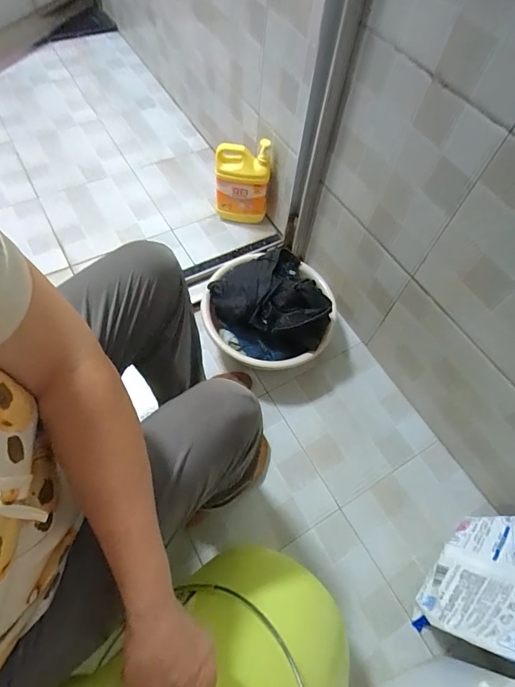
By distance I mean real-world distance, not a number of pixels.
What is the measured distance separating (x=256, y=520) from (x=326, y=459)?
0.665ft

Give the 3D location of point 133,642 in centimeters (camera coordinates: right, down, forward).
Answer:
(-9.7, 23.4, 29.8)

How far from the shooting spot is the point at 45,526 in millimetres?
308

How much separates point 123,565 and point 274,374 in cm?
65.0

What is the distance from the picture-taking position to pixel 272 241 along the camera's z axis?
3.566 feet

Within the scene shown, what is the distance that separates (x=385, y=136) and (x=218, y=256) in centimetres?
55.8

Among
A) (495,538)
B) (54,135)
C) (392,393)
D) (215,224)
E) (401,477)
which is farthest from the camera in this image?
(54,135)

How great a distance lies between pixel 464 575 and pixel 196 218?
1081 millimetres

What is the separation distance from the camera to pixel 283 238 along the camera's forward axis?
1072 millimetres

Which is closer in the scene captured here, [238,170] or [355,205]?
[355,205]

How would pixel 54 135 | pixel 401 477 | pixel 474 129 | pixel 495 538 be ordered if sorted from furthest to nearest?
pixel 54 135 > pixel 401 477 > pixel 495 538 > pixel 474 129

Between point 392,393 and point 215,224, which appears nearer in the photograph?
point 392,393

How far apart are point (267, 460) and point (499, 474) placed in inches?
18.02

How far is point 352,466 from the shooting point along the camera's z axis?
2.792 feet

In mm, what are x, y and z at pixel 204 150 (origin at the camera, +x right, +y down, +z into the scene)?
(-181, -665, 1308)

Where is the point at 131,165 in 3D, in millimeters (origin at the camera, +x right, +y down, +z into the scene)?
(-426, -599, 1280)

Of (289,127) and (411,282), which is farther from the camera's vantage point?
(289,127)

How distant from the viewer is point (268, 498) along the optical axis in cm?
82.1

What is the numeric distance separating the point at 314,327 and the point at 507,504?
0.53 meters

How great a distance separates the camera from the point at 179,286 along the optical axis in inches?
22.93

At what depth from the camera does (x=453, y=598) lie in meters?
0.67

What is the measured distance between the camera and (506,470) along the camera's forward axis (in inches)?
27.81

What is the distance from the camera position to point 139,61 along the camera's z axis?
163.8 centimetres
